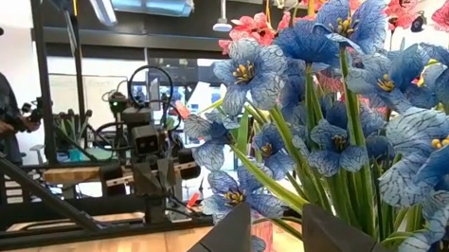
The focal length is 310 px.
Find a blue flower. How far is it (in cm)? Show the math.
Location: (267, 140)
Endpoints: (261, 132), (286, 172)
Apparent size = √((286 - 261)² + (172 - 132)²) = 47 px
Real size ≈ 2.1 cm
Depth = focal length · real size / apparent size = 310 · 2.1 / 47 = 13.9 cm
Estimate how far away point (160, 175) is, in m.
0.561
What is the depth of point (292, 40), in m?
0.133
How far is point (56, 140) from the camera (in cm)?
167.2
